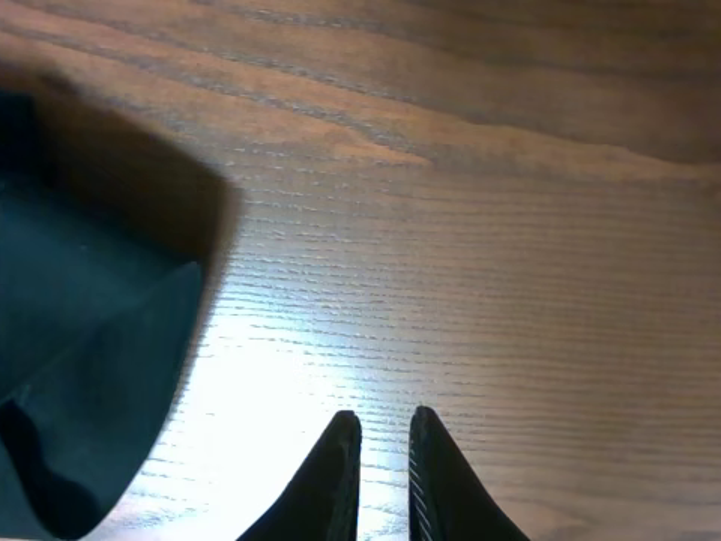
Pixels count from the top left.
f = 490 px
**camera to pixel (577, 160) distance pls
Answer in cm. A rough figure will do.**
22cm

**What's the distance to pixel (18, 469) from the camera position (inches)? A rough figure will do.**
8in

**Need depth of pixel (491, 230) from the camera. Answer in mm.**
222mm

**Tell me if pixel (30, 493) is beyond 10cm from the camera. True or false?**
true

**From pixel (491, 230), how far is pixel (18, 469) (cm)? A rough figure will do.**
23cm

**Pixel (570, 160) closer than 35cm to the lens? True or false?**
true

